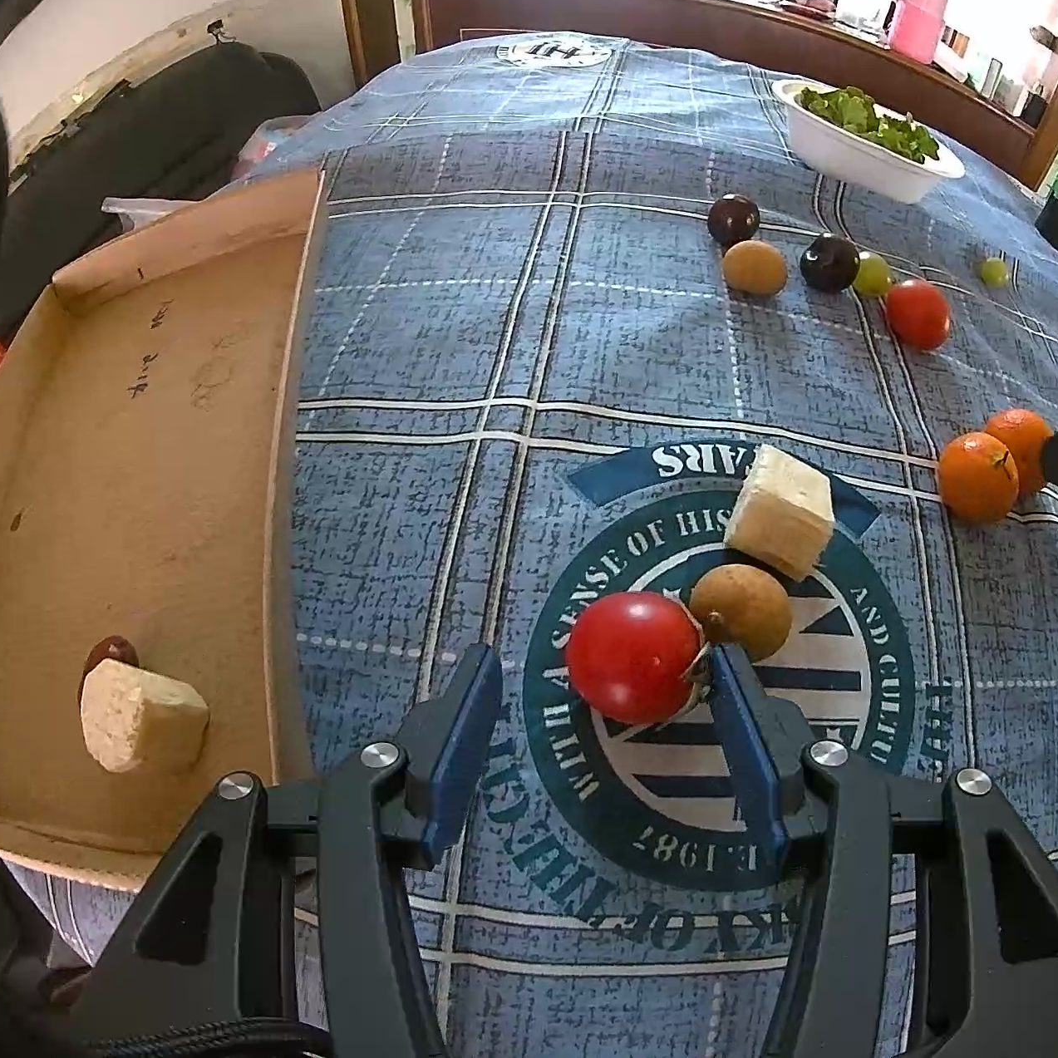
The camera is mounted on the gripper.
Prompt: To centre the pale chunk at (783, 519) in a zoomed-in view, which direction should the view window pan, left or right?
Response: right

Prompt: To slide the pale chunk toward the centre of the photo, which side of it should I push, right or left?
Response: right

